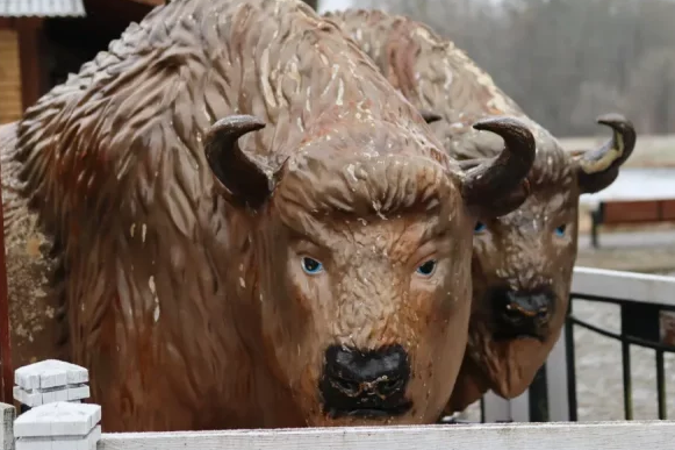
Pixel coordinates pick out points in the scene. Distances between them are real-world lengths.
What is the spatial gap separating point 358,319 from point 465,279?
587mm

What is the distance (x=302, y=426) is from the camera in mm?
3973

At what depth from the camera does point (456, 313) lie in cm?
381

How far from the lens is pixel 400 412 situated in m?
3.46

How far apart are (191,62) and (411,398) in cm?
171

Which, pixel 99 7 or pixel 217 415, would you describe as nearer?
pixel 217 415

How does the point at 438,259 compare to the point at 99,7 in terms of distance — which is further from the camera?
the point at 99,7

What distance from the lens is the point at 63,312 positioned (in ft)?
15.0

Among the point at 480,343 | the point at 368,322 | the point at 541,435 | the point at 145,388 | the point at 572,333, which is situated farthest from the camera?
the point at 572,333

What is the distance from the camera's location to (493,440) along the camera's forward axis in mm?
2513

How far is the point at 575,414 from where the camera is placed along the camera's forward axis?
20.2 ft

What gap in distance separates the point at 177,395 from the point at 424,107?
2101mm

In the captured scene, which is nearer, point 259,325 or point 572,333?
point 259,325

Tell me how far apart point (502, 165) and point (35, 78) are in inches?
337

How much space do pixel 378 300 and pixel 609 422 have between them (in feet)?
3.68

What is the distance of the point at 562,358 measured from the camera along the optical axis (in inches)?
242

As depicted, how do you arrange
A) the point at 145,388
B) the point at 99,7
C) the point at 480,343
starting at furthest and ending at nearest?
the point at 99,7, the point at 480,343, the point at 145,388

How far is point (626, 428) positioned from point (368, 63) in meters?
2.27

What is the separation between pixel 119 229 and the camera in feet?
13.7

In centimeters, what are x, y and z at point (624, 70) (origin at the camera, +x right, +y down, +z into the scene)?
(1004, -541, 3641)

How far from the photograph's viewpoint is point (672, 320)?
212 inches

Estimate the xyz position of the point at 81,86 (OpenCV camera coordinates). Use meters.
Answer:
(-1.15, -0.62, 4.74)

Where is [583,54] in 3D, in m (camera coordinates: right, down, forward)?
(8.72, -6.04, 36.83)
